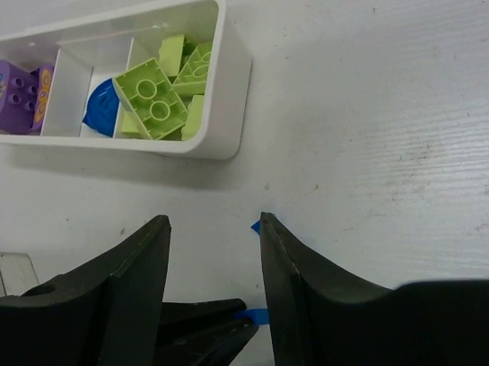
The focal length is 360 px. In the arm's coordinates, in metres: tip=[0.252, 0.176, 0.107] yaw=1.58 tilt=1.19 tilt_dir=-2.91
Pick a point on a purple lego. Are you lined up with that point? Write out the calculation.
Purple lego: pixel (10, 92)
Going straight down, the gripper lands at: (287, 236)
Gap right in the picture ≈ -0.225 m
Gap up in the picture ≈ 0.131 m
Picture right, in the arm's axes = (cos(yaw), sin(yaw)) = (cos(1.58), sin(1.58)) = (-0.009, 1.000)
Picture up, in the arm's axes = (-sin(yaw), cos(yaw)) = (-1.000, -0.009)
Move = gap right × picture right + gap up × picture up = -0.225 × (-0.009, 1.000) + 0.131 × (-1.000, -0.009) = (-0.129, -0.226) m
Target = tip + move = (0.252, 0.176) + (-0.129, -0.226) = (0.123, -0.050) m
Length of the move = √((-0.129)² + (-0.226)²) = 0.260 m
Lined up (within 0.02 m)? 0.260 ≥ 0.02, so no
